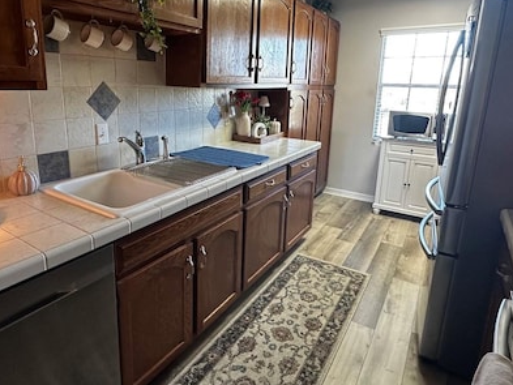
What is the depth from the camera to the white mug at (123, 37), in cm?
165.6
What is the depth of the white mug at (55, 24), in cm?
137.5
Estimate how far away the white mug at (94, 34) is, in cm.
150.9
